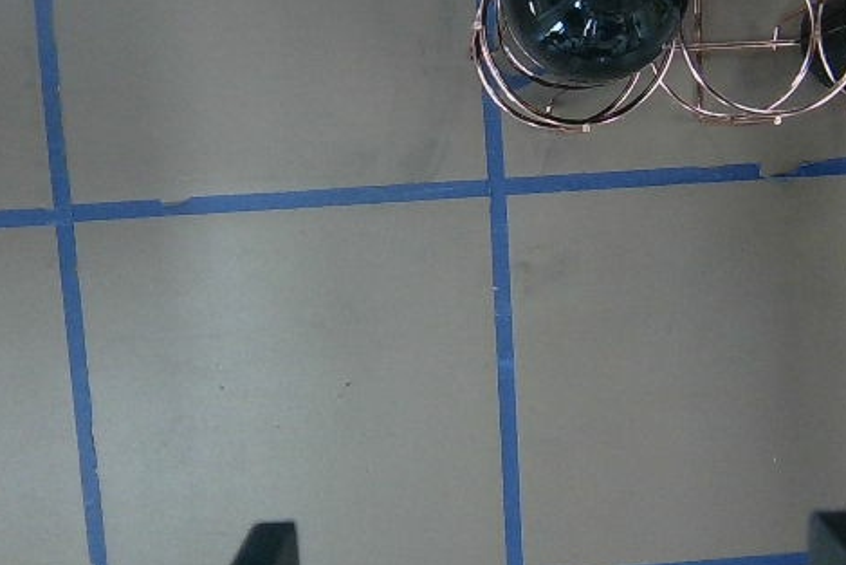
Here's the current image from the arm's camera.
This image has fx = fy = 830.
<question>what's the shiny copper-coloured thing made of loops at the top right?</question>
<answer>a wire rack or holder</answer>
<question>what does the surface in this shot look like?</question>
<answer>It's a flat, plain grey surface marked off into a grid with tape.</answer>
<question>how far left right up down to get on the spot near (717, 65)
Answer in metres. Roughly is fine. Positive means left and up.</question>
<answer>(-0.12, 0.12)</answer>
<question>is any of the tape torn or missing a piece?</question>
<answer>Yes, there's a gap in the strip near the right edge.</answer>
